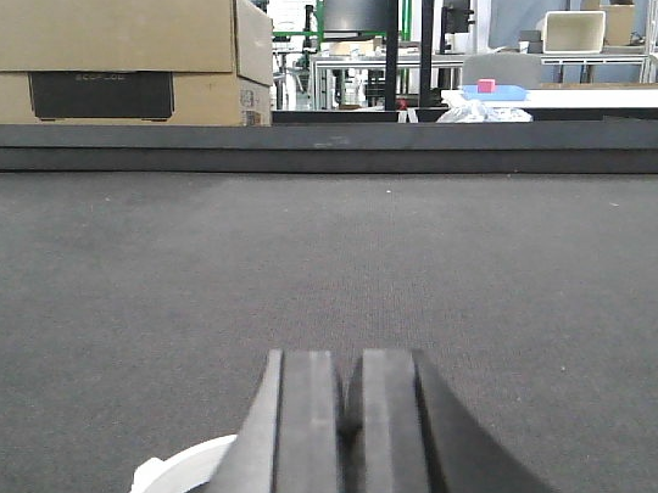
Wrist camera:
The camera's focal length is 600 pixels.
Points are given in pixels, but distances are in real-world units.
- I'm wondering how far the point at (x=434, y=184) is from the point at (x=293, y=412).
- 32.6 inches
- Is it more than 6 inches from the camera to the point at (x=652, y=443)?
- Yep
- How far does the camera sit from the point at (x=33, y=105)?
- 40.2 inches
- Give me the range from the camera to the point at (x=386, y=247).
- 26.0 inches
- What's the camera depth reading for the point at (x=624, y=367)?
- 16.5 inches
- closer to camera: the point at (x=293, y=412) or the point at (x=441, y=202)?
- The point at (x=293, y=412)
